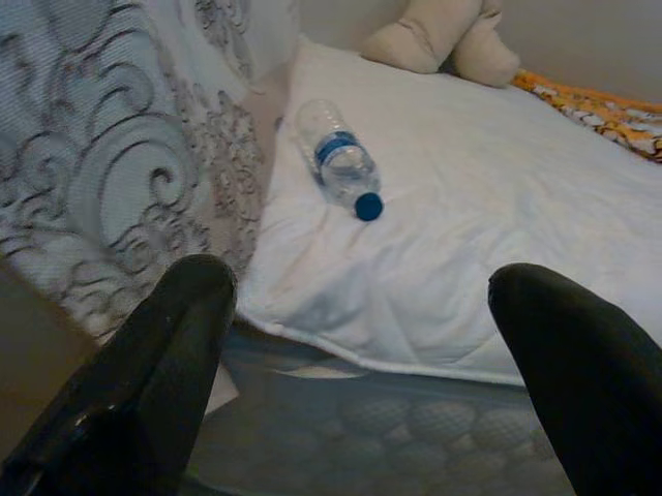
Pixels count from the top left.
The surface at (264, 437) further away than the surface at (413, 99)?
no
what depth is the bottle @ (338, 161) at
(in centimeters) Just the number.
46.3
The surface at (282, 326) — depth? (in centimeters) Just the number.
34.6
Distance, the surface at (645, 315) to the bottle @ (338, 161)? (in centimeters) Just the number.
36.3
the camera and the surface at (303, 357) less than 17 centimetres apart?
no
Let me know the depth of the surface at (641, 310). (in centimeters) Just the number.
44.6
